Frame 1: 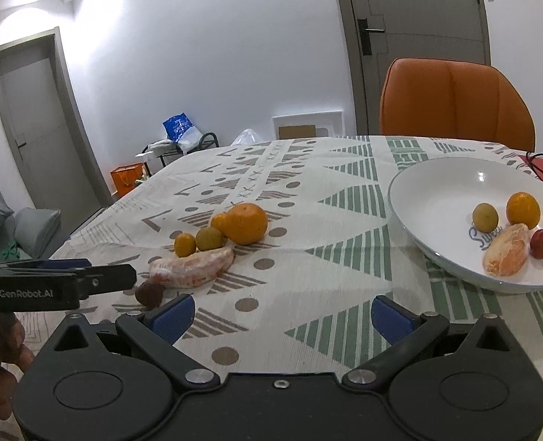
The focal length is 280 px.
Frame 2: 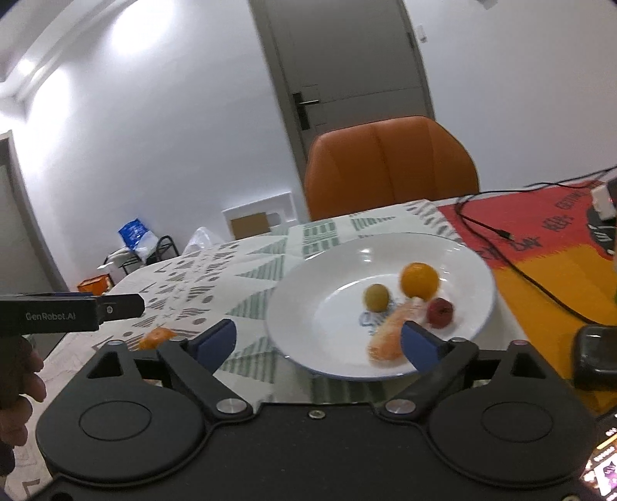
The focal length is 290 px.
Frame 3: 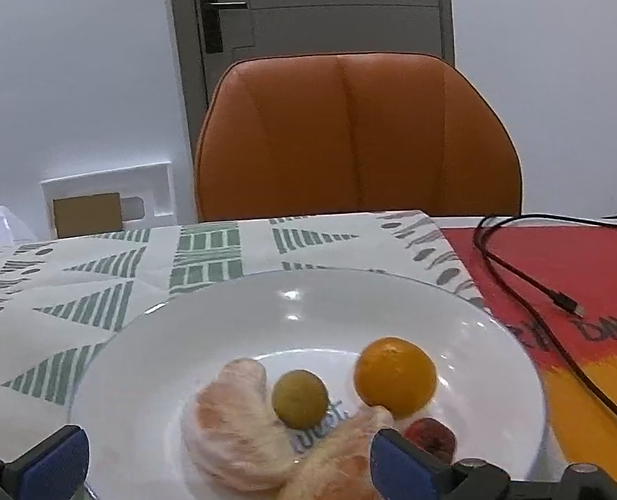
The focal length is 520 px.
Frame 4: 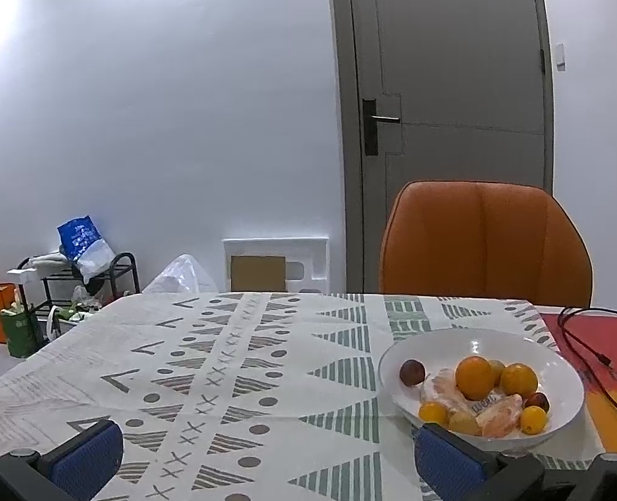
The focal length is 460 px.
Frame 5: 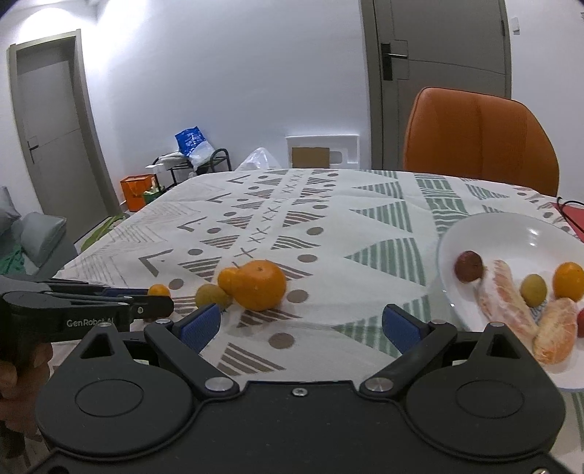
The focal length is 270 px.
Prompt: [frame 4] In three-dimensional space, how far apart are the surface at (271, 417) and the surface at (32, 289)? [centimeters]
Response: Approx. 223cm.

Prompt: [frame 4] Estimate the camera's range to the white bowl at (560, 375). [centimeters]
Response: Approx. 40cm.

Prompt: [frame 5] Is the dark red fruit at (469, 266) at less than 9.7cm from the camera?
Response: No.

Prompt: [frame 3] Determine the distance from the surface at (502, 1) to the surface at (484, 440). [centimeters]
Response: Approx. 135cm.

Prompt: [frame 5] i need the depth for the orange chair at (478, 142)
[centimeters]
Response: Approx. 59cm.

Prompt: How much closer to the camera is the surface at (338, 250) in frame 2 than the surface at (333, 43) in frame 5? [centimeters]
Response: 95cm.

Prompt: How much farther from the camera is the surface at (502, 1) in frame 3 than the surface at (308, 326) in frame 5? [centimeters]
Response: 102cm.

